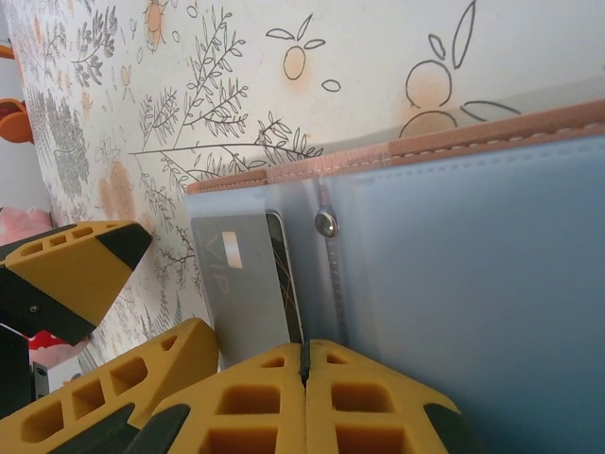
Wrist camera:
Operator: How far away does pixel (416, 122) sit from the point where this was shot? Measure in mm. No need to be exact. Digits only.
Robot: 73
Operator: From pixel (145, 181), how far is pixel (195, 123)? Measure in mm. No need to be exact. Digits only.
Robot: 72
Operator: Depth reading at pixel (195, 123)? Measure in mm. No need to be exact. Digits only.
Robot: 142
Operator: Distance from camera to pixel (145, 181) minus distance to pixel (227, 221): what is it? Measure in mm. No need to be exact. Digits only.
Robot: 72
Operator: Is pixel (211, 18) less than 210 millimetres away from where the picture was taken? (yes/no)
Robot: yes
Operator: Say the depth of pixel (233, 219). Measure in mm. No need to be exact. Digits only.
Robot: 123
Operator: Measure pixel (416, 122) to pixel (211, 18), straight line. Measure in mm. No need to be exact. Digits only.
Robot: 83
Operator: please estimate depth for pixel (290, 300)
Measure in mm. No need to be exact. Digits only.
Robot: 106
